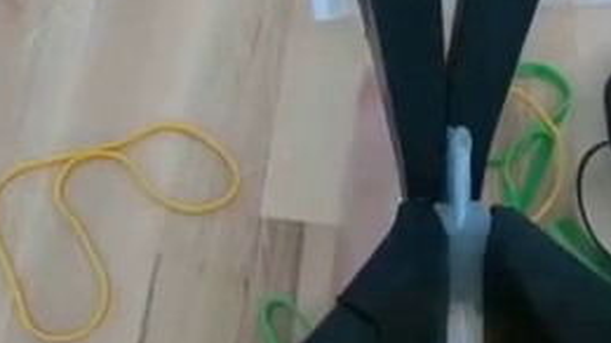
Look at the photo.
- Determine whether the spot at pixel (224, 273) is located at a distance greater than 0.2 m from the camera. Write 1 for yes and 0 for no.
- 1
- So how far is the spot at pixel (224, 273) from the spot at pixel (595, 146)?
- 0.165 m or so.
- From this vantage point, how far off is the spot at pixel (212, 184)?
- The depth is 0.322 m.
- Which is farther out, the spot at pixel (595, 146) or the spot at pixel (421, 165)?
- The spot at pixel (595, 146), I'd say.
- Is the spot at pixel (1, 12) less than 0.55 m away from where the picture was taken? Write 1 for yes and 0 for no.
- 1
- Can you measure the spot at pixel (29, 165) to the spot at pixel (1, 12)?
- Somewhere around 0.073 m.
